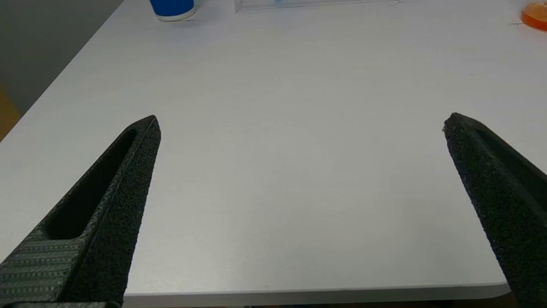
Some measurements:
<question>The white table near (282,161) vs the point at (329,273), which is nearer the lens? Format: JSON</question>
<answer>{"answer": "point at (329,273)"}</answer>
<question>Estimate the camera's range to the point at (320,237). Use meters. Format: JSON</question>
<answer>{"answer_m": 0.242}</answer>
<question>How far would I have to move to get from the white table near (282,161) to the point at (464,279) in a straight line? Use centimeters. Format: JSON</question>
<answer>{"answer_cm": 14.9}</answer>
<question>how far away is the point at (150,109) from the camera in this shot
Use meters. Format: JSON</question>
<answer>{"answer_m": 0.361}</answer>
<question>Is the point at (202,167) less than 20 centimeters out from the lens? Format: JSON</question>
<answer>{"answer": false}</answer>
